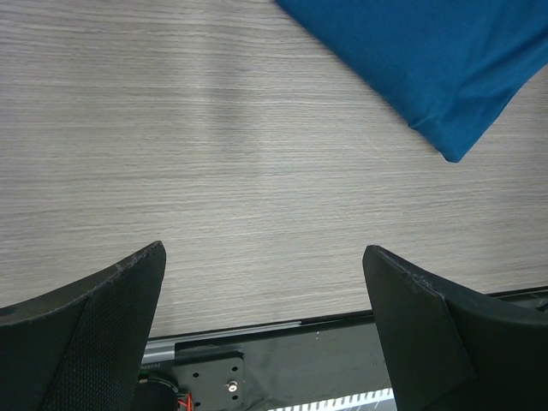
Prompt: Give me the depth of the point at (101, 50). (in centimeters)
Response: 24

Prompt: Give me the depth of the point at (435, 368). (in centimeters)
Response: 9

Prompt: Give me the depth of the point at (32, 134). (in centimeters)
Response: 25

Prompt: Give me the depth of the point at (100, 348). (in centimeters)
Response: 9

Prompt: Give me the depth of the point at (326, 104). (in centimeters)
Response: 29

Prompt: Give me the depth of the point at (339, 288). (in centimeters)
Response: 36

